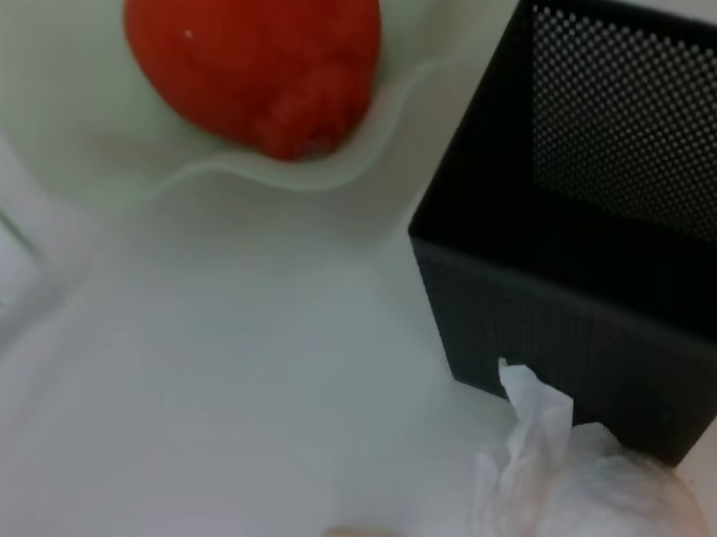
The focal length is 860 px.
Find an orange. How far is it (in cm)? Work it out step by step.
Position in the image: (256, 19)
Opposite edges: (141, 67), (378, 8)
Size in pixels = √((378 − 141)² + (67 − 8)²) = 244 px
Real size ≈ 8.1 cm
Depth = focal length × real size ÷ size in pixels = 860 × 8.1 ÷ 244 = 28.5 cm
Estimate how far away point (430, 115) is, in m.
0.314
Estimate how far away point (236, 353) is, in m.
0.280
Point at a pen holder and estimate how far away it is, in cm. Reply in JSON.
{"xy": [633, 281], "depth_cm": 27.1}
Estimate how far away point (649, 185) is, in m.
0.254
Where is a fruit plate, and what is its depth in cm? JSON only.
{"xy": [66, 161], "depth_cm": 28.1}
